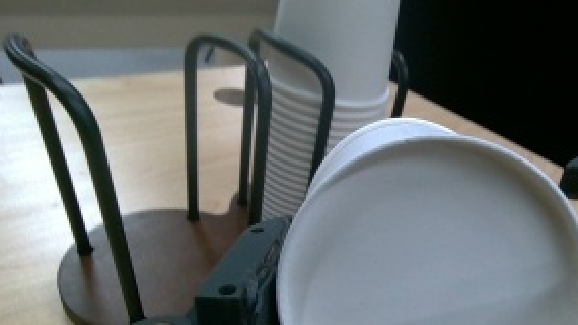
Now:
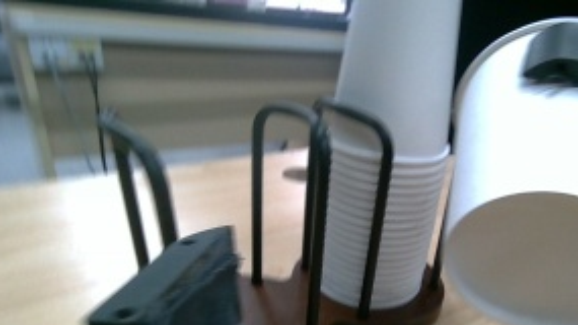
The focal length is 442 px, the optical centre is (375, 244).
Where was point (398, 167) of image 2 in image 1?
[338, 111]
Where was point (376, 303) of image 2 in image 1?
hidden
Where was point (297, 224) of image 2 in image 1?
[233, 154]
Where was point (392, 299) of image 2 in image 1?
hidden
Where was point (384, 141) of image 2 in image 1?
[325, 85]
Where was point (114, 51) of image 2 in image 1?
out of view
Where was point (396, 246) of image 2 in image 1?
hidden
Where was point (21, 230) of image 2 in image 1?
out of view
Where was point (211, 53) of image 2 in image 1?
out of view
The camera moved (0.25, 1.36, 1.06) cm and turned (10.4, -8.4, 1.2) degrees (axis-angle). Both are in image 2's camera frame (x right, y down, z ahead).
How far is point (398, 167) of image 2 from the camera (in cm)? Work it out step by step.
Same point in image 1: (338, 111)
Lens distortion: small
Without the rotation = (338, 111) rotated by (-10.4, 8.4, -1.2) degrees = (401, 195)
Parallax in y = 195 - 167 = 28 px
Pixels from centre = 195 - 244 = -49 px
Depth = (focal length · move down - pixels from centre · move ahead) / parallax = (442 · 1.36 - (-49) · 1.06) / 28 = (601.12 - (-51.94)) / 28 = 653.06 / 28 = 23.3 cm
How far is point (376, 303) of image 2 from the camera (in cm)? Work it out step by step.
Same point in image 1: hidden, so can't triangulate
Depth by eye ≈ 27.8 cm
